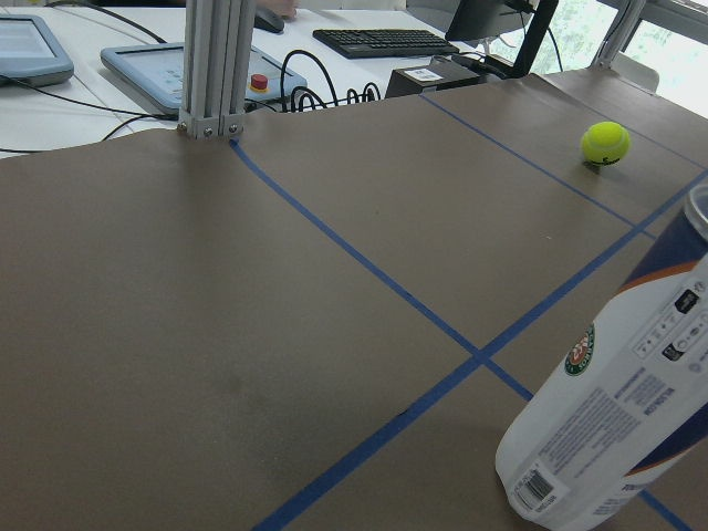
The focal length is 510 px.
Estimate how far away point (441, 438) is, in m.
0.349
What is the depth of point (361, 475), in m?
0.314
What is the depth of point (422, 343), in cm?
41.4
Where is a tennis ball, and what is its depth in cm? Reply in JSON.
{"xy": [605, 143], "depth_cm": 77.2}
